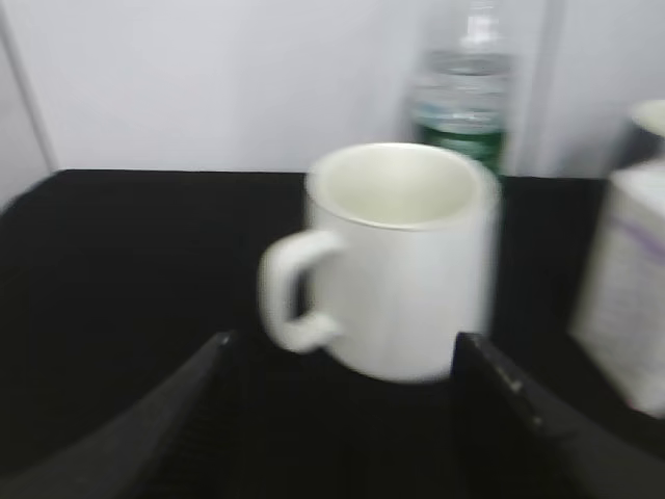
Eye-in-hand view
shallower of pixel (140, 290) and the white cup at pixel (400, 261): the white cup at pixel (400, 261)
